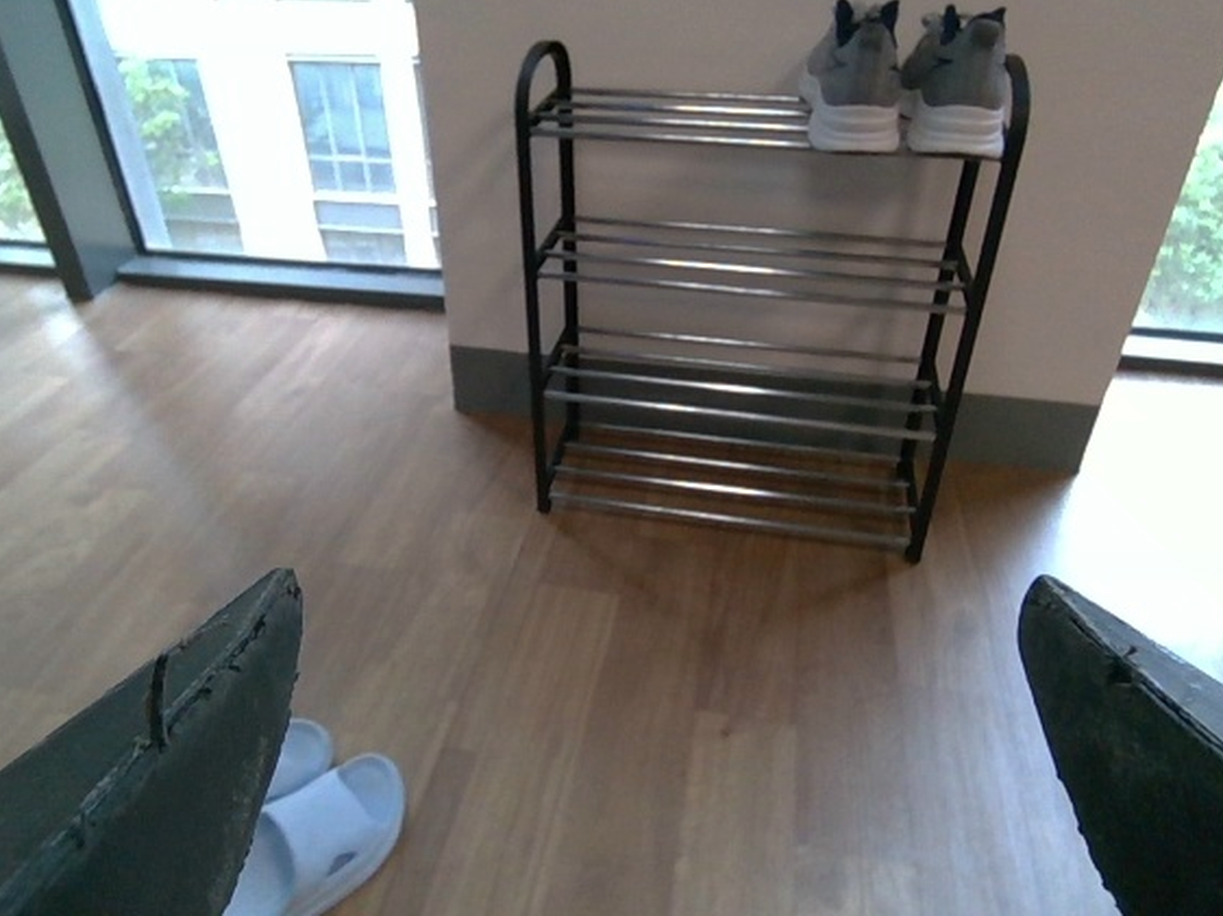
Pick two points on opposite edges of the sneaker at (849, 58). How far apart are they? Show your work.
True span ~ 13.9 cm
Endpoints: (849, 3), (849, 151)
Apparent span = 151 - 3 = 148 px
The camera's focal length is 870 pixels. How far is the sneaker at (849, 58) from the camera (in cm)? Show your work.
Distance = focal length * true span / apparent span = 870 * 13.9 / 148 = 81.7 cm
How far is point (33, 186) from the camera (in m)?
1.650
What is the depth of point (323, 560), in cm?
105.5
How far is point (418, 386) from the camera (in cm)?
139.7
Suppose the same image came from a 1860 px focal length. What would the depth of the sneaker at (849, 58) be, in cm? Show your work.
Distance = focal length * true span / apparent span = 1860 * 13.9 / 148 = 174.7 cm
